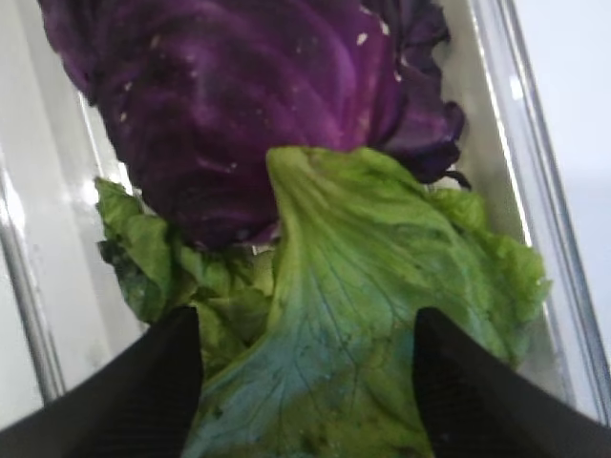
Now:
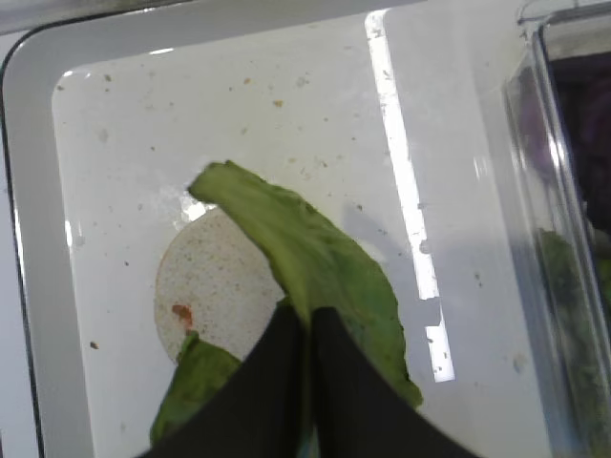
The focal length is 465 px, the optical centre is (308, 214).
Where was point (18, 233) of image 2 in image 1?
out of view
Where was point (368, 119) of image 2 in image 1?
out of view
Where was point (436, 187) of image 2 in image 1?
out of view
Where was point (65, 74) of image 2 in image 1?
out of view
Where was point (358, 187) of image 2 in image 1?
out of view
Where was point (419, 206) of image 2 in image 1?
out of view
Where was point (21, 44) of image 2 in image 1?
out of view
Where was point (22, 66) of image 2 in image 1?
out of view
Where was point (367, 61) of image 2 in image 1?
out of view
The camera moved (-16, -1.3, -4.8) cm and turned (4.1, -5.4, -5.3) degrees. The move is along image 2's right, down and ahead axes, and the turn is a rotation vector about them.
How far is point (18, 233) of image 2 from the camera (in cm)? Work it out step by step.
Same point in image 1: out of view, so can't triangulate
Depth: about 22.3 cm
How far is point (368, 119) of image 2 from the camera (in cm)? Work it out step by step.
Same point in image 1: out of view, so can't triangulate
Depth: about 22.6 cm
